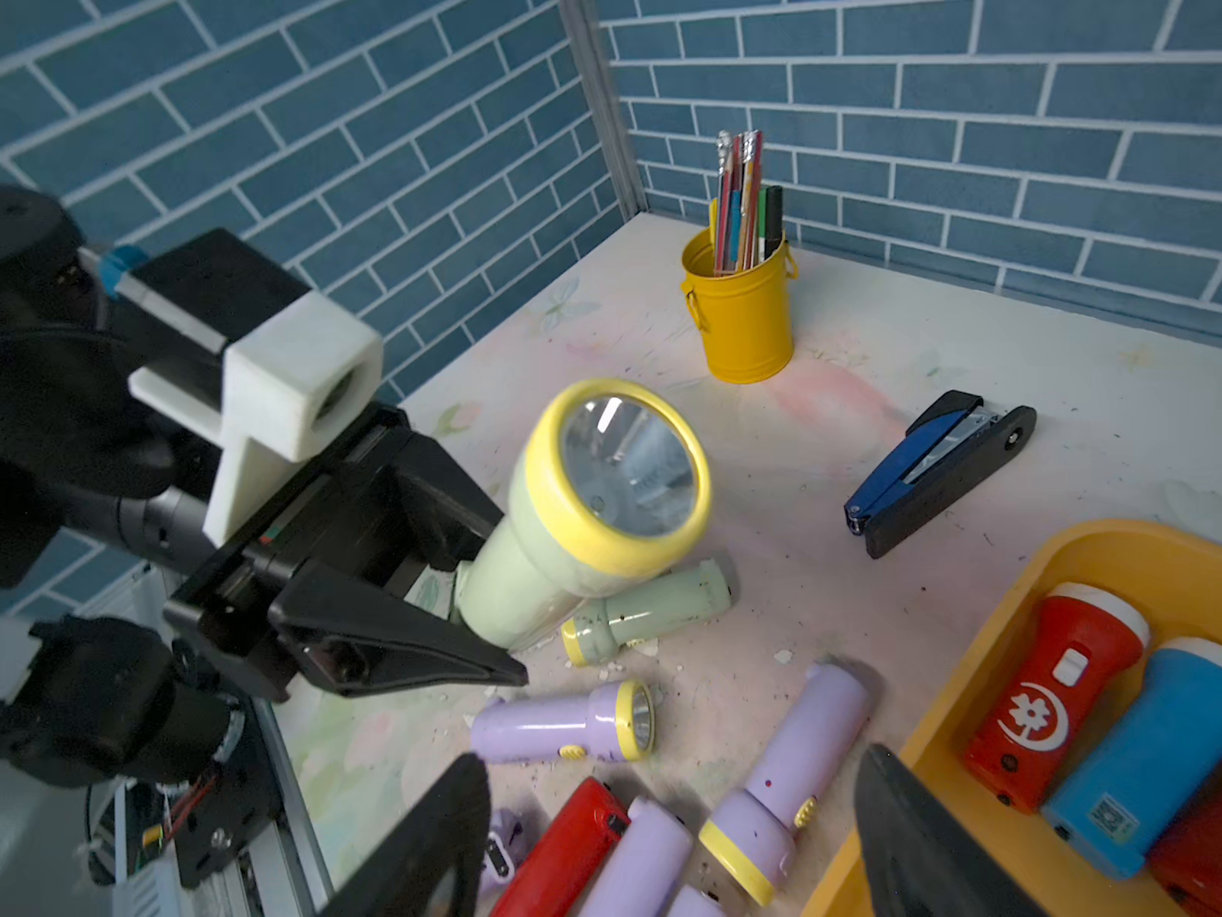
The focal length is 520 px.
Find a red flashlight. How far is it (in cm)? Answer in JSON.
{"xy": [587, 829], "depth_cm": 29.8}
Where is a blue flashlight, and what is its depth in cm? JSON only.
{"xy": [1209, 704], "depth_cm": 25.0}
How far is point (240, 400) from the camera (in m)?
0.123
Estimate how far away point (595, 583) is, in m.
0.111
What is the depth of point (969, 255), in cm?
53.8
